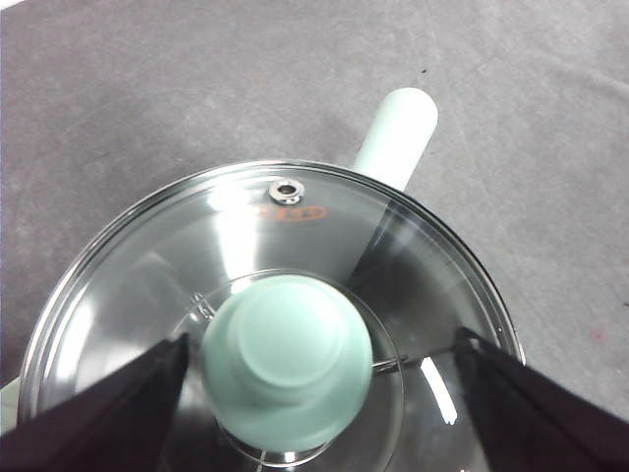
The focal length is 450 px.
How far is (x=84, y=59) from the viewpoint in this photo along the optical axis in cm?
37.5

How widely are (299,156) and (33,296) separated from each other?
206mm

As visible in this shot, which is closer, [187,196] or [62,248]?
[187,196]

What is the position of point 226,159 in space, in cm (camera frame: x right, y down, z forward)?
(-7.4, -6.0, 34.6)

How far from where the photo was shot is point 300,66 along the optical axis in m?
0.40

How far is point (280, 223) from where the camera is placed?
0.17 m

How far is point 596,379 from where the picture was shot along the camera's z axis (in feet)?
0.98

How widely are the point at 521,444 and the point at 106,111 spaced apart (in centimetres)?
36.6

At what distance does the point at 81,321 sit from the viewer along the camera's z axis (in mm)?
145

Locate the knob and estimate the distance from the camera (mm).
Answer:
(287, 360), 109 mm

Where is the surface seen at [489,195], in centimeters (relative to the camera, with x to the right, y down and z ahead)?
(13.4, -3.3, 35.6)

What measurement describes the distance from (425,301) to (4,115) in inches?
13.88

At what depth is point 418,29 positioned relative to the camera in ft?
1.42

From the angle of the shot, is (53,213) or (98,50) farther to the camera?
(98,50)

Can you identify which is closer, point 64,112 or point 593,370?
point 593,370

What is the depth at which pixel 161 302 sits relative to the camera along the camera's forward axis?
0.538ft

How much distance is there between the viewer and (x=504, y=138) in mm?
383

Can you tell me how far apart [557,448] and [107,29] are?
0.45 meters

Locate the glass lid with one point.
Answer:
(247, 237)
